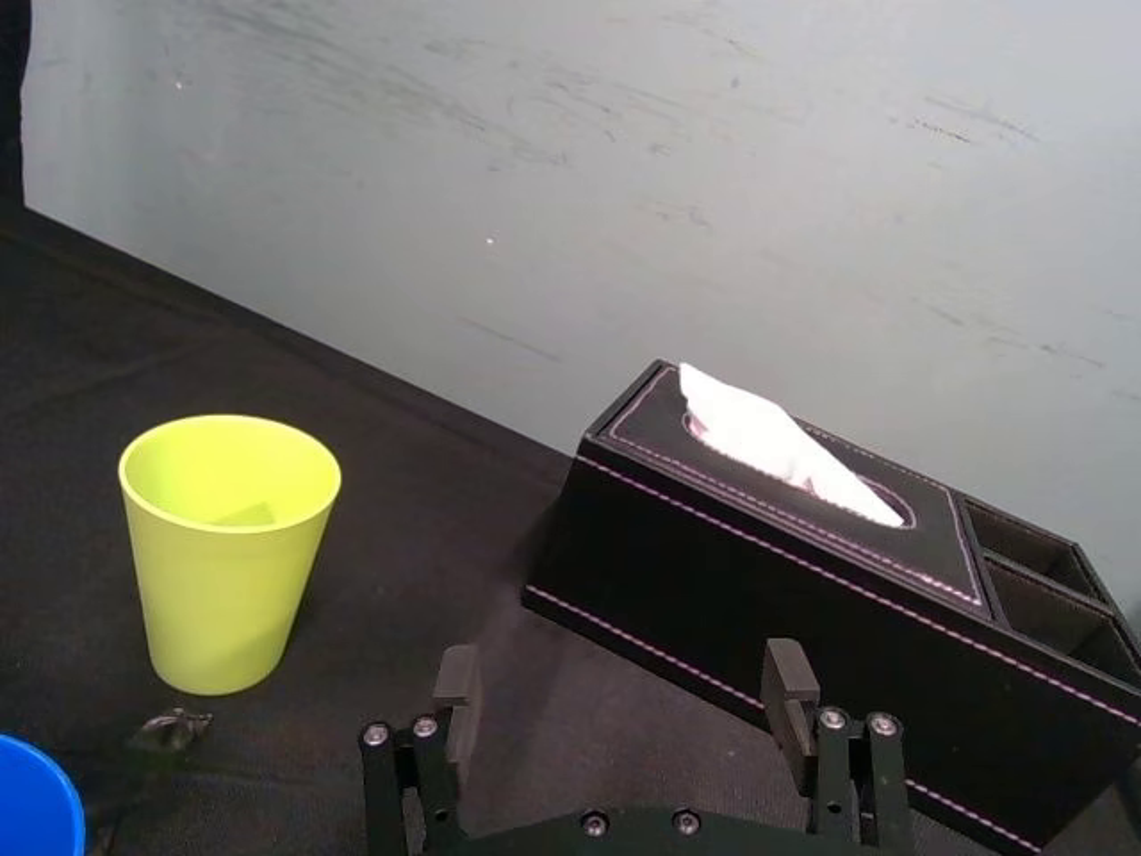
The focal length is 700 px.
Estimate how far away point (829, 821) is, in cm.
13.4
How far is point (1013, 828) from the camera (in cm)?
28.3
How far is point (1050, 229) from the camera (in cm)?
54.5
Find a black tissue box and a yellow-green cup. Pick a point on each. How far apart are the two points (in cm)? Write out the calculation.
Black tissue box: pixel (968, 623), depth ≈ 25.7 cm
Yellow-green cup: pixel (227, 494), depth ≈ 25.2 cm
Gap in the image plane ≈ 27.5 cm
Depth gap = 25.7 - 25.2 = 0.5 cm
Total distance = √(gap in the image plane² + depth gap²) = √(27.5² + 0.5²) = 27.5 cm
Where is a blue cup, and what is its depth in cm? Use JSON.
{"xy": [41, 810], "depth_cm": 13.2}
